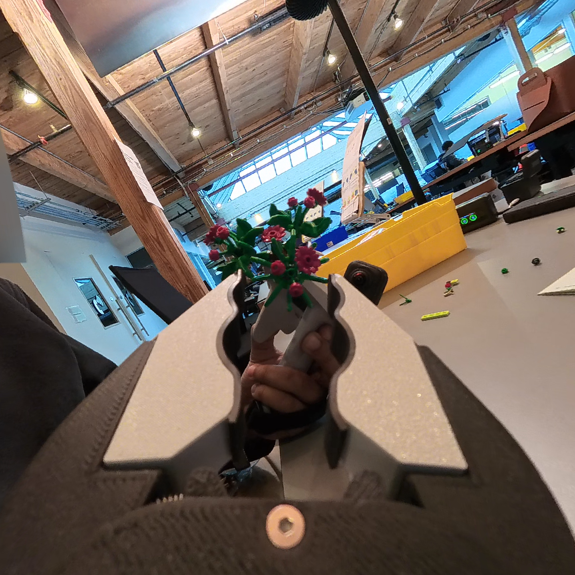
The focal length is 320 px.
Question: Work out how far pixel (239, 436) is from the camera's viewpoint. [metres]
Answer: 0.075 metres.

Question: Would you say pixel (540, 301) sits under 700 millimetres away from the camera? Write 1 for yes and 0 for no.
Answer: 1

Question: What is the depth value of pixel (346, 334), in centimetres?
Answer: 9.9 centimetres.

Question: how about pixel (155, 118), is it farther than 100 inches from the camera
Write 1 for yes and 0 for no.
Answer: 1

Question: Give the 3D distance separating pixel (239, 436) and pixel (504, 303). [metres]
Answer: 0.336 metres.

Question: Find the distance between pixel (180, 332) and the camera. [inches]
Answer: 3.7 inches.

